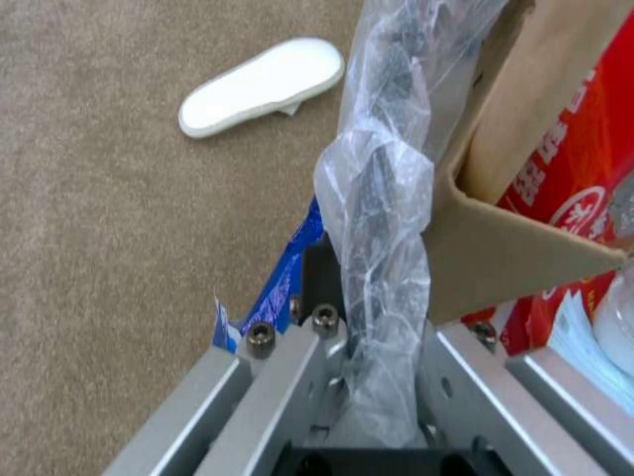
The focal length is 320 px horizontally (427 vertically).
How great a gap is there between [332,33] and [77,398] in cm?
53.1

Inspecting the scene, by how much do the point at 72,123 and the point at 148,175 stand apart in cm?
12.0

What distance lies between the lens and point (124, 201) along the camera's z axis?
16.11 inches

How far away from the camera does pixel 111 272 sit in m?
0.380

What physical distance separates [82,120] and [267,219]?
0.892ft

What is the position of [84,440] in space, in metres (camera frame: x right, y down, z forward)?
(-0.237, 0.154, 0.327)

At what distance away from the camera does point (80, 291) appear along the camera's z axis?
1.210 feet

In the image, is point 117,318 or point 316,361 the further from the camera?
point 117,318

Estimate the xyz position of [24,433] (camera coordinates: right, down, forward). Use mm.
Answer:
(-294, 146, 321)

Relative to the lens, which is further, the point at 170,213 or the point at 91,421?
the point at 170,213

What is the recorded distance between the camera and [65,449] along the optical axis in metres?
0.322

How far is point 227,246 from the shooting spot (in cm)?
41.3

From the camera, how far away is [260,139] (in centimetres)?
46.8

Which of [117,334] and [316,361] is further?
[117,334]

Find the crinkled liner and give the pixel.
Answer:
(376, 217)

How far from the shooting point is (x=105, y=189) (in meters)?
0.410

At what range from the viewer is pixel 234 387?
8.1 centimetres

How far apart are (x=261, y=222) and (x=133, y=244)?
159 mm
